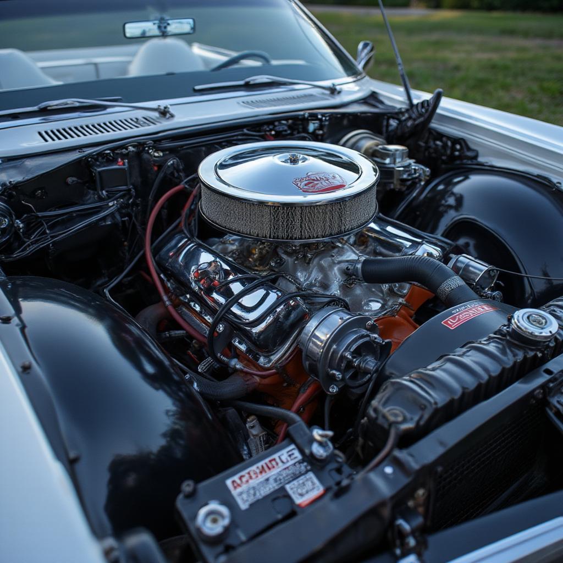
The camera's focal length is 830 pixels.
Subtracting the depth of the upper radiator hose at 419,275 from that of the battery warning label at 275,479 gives -0.38 m.
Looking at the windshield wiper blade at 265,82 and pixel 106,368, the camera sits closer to pixel 106,368.
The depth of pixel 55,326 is 1.39 m.
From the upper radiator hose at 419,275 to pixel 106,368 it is 0.62 m.
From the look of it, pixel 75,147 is 1.79 m from the camera.
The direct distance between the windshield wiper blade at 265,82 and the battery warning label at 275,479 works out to 1.24 m.
